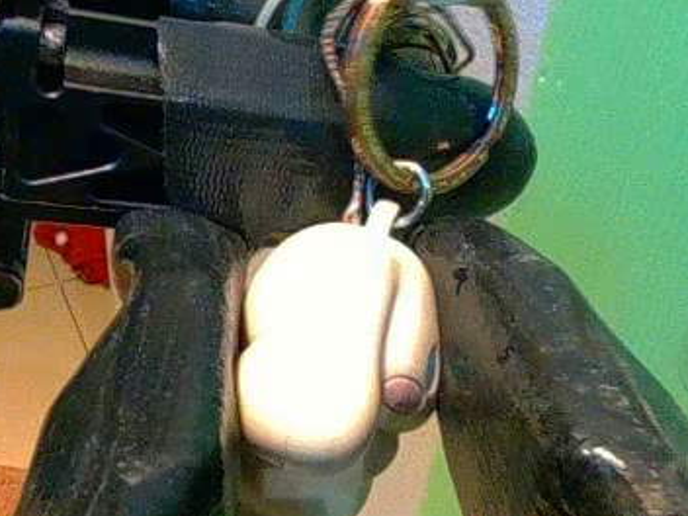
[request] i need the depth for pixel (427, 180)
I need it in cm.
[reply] 10
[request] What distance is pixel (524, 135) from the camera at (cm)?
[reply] 12
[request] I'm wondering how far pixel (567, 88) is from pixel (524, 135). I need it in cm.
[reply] 11
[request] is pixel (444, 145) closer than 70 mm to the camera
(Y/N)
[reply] N
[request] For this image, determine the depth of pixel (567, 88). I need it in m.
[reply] 0.22
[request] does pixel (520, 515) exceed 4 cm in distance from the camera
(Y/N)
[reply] Y
